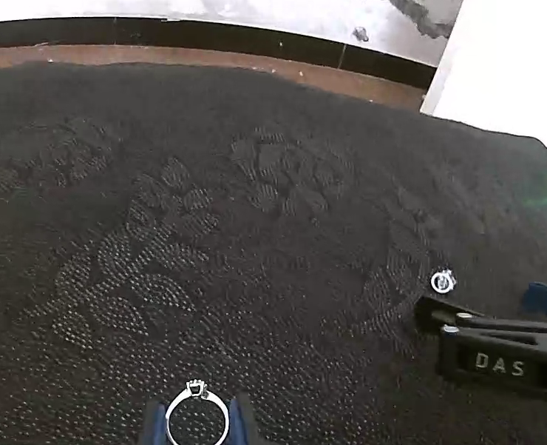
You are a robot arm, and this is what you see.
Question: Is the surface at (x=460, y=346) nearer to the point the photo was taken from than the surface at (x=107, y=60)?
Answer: Yes.

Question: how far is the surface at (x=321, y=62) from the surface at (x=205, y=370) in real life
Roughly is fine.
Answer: About 158 cm.

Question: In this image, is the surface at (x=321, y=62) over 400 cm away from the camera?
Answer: No.

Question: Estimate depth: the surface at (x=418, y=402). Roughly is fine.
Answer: About 21 cm.

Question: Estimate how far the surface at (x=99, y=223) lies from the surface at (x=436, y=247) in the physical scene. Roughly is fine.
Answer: About 22 cm.

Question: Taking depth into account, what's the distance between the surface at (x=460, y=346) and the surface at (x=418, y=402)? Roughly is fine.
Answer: About 5 cm.

